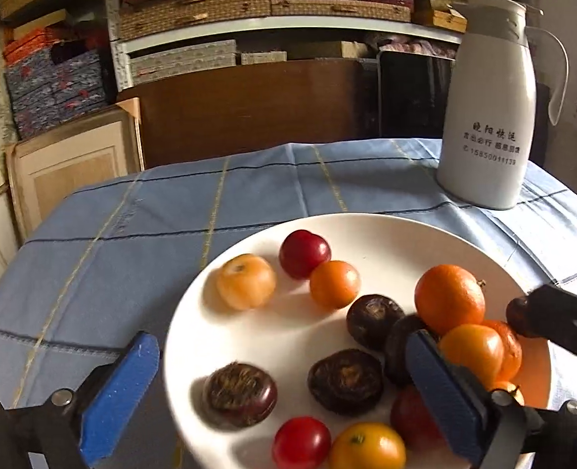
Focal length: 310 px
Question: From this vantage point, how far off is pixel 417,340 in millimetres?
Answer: ~101 millimeters

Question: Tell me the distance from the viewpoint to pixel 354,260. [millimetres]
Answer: ~264 millimeters

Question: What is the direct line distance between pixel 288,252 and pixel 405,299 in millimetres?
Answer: ~101 millimeters

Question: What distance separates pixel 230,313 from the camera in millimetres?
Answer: ~212 millimeters

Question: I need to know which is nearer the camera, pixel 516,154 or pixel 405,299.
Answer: Pixel 405,299

